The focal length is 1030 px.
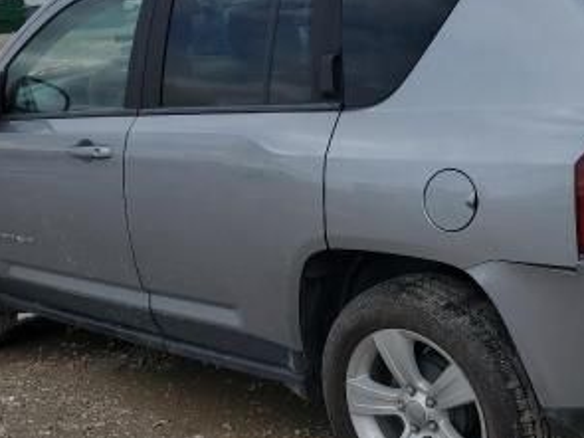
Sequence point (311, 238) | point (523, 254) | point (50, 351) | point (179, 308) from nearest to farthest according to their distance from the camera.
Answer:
point (523, 254)
point (311, 238)
point (179, 308)
point (50, 351)

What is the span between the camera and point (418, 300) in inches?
116

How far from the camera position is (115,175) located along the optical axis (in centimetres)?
389

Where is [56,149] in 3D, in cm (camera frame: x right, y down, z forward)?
(-93, -28, 418)

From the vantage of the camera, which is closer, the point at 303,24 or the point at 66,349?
the point at 303,24

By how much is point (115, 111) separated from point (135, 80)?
0.51 ft

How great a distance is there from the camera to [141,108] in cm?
388

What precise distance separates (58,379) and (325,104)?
223 cm

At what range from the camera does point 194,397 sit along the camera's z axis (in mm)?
4414

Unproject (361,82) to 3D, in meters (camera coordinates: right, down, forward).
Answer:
(0.21, -0.42, 3.14)

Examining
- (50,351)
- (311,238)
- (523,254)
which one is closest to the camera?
(523,254)

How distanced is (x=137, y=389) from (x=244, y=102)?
1642 millimetres

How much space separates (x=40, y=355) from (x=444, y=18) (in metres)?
3.00

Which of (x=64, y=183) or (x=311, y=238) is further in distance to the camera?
(x=64, y=183)

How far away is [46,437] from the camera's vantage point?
4.18 meters

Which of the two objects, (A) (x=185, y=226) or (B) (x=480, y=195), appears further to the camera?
(A) (x=185, y=226)

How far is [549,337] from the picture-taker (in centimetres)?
271

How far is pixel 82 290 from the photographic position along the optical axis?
429 centimetres

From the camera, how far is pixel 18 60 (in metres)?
4.55

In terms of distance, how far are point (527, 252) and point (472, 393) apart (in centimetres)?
50

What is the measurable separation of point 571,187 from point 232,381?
2.33 m

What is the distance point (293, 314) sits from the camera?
339 cm

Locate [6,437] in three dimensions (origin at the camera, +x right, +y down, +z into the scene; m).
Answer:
(-1.13, 0.87, 4.21)
